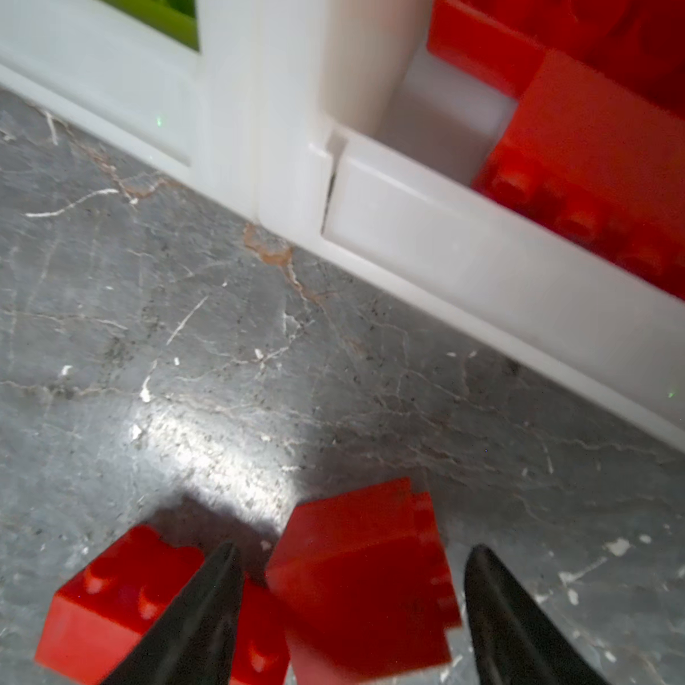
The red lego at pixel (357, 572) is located 0.4cm from the end effector's fingertips.
